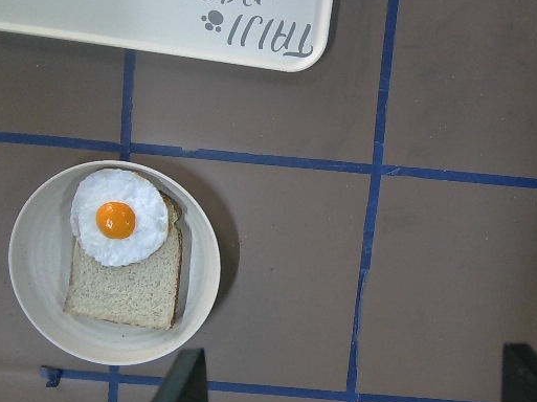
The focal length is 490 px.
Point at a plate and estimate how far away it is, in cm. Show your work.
Pixel: (42, 241)
Opposite edges: (9, 263), (219, 263)
Size in the image = 219 - 9 = 210 px
Real size ≈ 19.5 cm
Distance = focal length * real size / size in the image = 490 * 19.5 / 210 = 45.5 cm
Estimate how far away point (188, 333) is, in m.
0.463
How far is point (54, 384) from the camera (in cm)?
49.1
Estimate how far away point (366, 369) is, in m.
0.495
